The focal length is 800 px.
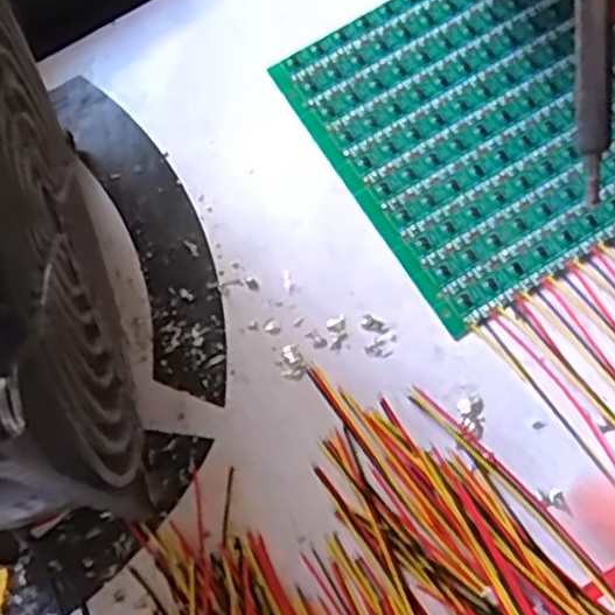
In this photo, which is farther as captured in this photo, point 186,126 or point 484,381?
point 186,126

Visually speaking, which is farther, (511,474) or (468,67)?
(468,67)

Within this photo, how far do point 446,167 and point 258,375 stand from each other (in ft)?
0.27

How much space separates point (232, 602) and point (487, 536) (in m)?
0.06

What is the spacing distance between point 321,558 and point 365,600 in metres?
0.01

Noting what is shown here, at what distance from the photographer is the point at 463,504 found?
203 millimetres

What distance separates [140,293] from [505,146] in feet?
0.38

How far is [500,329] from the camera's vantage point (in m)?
0.22

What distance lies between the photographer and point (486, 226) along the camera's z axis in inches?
8.87

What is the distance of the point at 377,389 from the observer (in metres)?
0.21

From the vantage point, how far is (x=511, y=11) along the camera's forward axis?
0.793 feet

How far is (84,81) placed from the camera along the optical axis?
24.8 centimetres

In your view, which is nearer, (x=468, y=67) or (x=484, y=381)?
(x=484, y=381)

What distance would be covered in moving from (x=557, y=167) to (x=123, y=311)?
13.1cm

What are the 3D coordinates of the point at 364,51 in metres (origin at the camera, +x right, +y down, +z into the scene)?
(0.018, -0.079, 0.242)

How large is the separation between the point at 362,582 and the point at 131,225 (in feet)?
0.38

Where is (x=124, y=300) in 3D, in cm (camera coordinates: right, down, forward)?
(-5.2, -0.2, 22.8)

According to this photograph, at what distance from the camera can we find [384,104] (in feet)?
0.78

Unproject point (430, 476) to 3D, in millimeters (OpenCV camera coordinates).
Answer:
(31, 43, 206)

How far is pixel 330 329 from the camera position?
22.0 centimetres

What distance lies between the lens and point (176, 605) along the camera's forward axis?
197 mm
